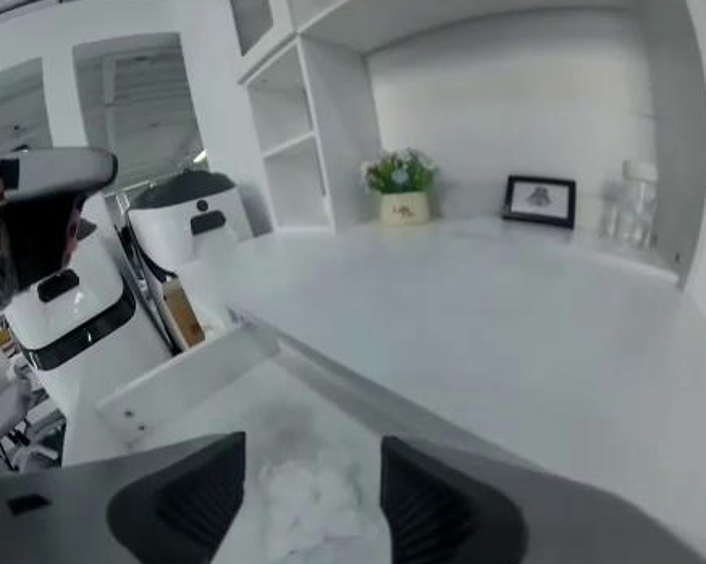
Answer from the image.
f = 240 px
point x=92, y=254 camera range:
0.651m.
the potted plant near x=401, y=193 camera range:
0.572m.
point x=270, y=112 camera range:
0.697m.
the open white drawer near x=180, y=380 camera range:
0.263m.
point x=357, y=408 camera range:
0.273m.
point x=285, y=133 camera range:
0.753m.
